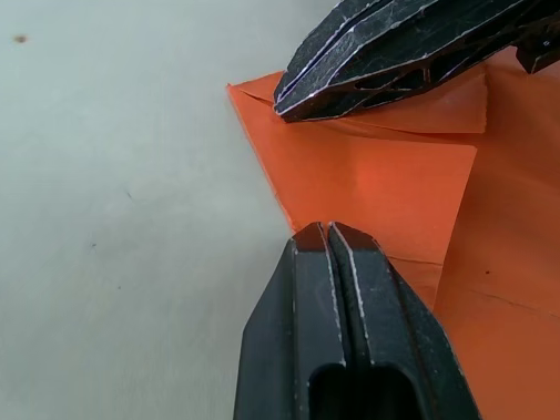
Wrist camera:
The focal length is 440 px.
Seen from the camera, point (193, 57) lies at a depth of 0.14 meters.
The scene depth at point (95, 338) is 0.09 meters.
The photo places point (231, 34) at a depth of 0.14 meters.
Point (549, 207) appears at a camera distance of 0.11 meters.
